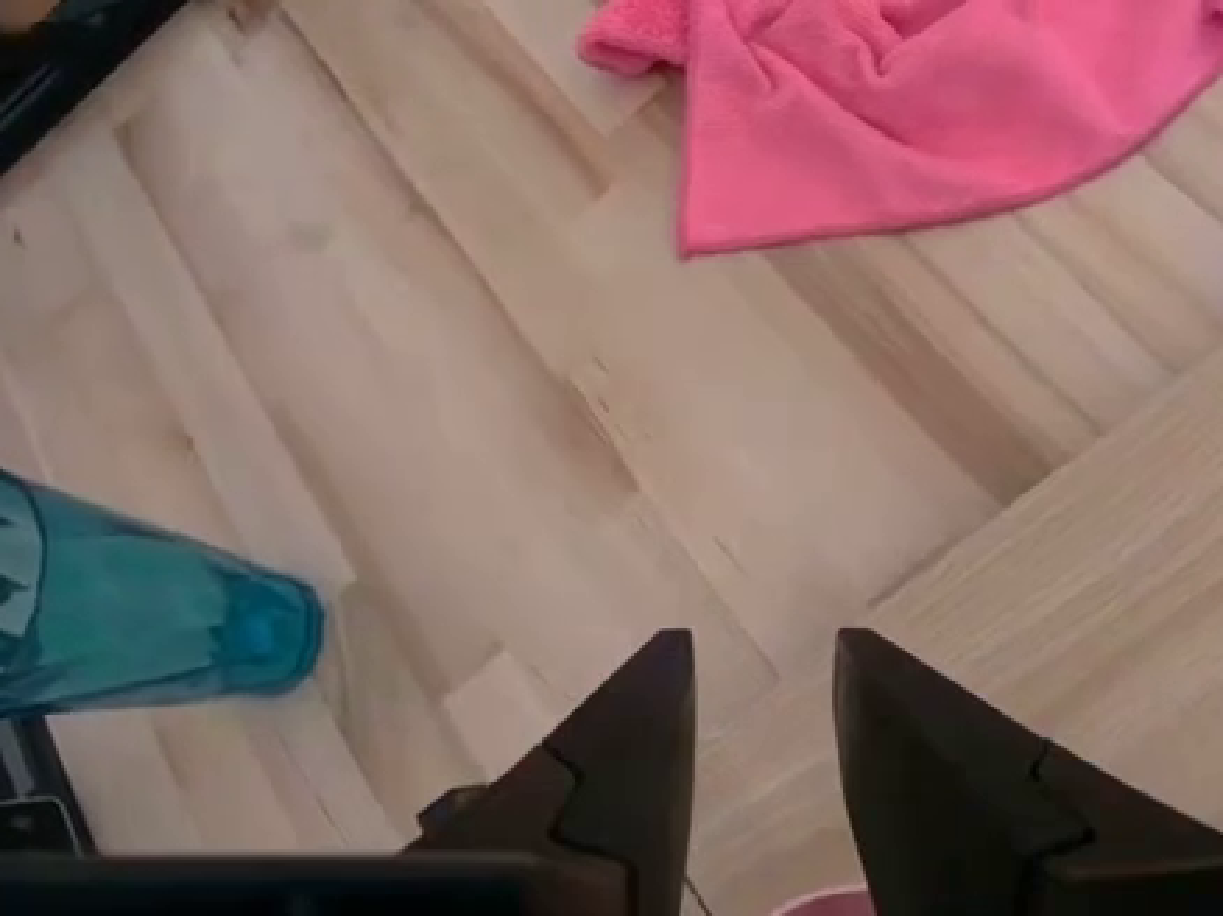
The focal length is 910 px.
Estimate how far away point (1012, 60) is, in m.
0.379
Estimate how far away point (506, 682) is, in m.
0.408
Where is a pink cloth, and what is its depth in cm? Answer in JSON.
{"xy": [886, 113], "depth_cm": 39.9}
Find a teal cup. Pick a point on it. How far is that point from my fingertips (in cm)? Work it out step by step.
Where the fingertips would meet: at (779, 667), depth ≈ 10.9 cm
Teal cup: at (43, 610), depth ≈ 29.5 cm
Forward = object depth - fingertip depth = 29.5 - 10.9 = 18.6 cm
Right of the fingertips ≈ -22.4 cm
Down from the fingertips ≈ 1.3 cm
Distance = √(forward² + right² + down²) = √(18.6² + (-22.4)² + 1.3²) = 29.1 cm
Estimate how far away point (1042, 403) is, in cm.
37.0
